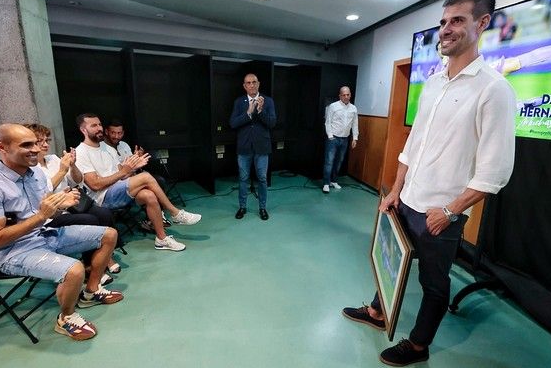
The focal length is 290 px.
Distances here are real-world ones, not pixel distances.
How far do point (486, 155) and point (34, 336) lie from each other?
2.51m

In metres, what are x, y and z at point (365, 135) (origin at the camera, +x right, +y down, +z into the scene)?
(1.58, -0.85, 5.22)

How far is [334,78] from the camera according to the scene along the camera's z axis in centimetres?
519

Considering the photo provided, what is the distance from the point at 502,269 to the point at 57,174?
339cm

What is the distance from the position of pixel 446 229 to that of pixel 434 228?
0.09 meters

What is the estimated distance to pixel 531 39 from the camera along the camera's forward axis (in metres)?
2.26

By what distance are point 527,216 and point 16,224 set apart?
3.13 metres

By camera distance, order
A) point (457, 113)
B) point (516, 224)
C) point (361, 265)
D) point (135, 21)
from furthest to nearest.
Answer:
point (135, 21) > point (361, 265) > point (516, 224) > point (457, 113)

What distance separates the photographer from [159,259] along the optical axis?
2.61 metres

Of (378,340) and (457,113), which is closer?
(457,113)

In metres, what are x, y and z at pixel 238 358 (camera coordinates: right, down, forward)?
(-0.21, 0.98, 1.64)

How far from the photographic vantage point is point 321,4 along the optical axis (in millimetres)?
3657

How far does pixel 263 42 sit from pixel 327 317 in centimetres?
533

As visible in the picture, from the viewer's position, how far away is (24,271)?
1.60 meters

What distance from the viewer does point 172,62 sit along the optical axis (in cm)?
432

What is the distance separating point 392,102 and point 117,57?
392cm

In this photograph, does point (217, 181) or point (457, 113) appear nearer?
point (457, 113)

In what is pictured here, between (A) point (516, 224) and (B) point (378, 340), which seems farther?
(A) point (516, 224)

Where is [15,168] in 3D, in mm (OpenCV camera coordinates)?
(-1450, -86, 1590)

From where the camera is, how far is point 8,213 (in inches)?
61.4

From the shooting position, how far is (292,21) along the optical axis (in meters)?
4.49

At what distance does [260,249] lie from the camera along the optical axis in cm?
286

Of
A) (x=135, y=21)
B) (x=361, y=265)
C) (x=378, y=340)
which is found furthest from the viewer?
(x=135, y=21)
